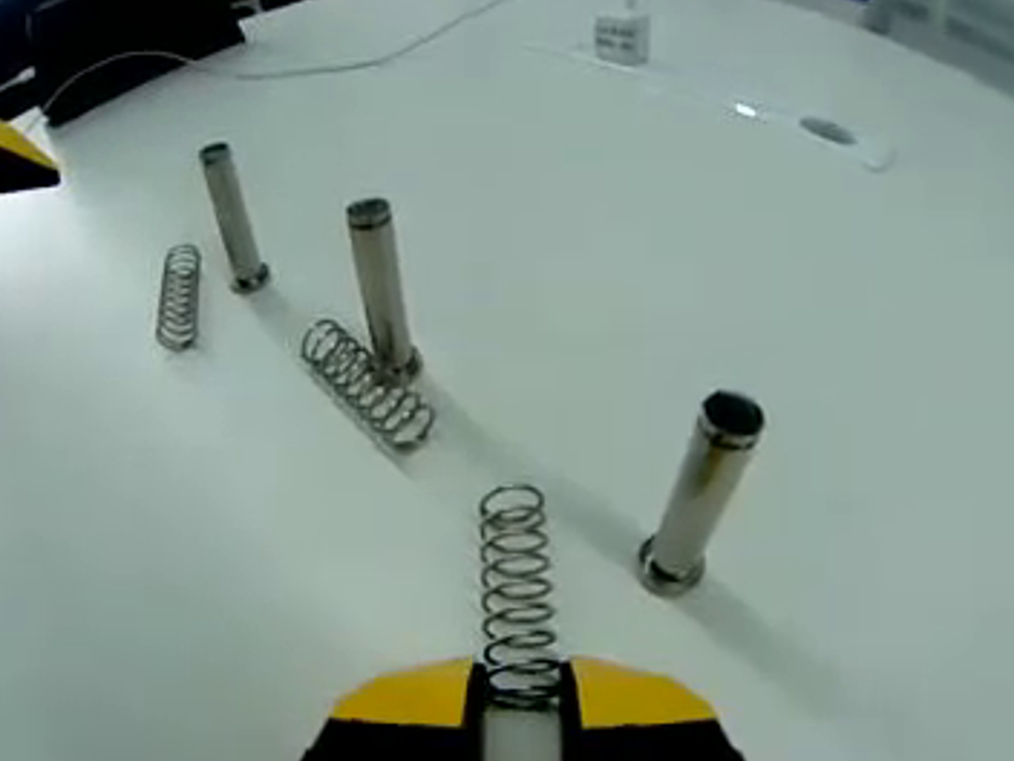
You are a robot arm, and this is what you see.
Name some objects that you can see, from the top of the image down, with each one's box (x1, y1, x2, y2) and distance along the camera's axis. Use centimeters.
- white power adapter: [593, 9, 651, 66], 39.2 cm
- metal cylindrical pin: [199, 141, 271, 294], 18.1 cm
- metal cylindrical pin: [346, 199, 421, 378], 14.3 cm
- metal cylindrical pin: [640, 389, 766, 594], 9.8 cm

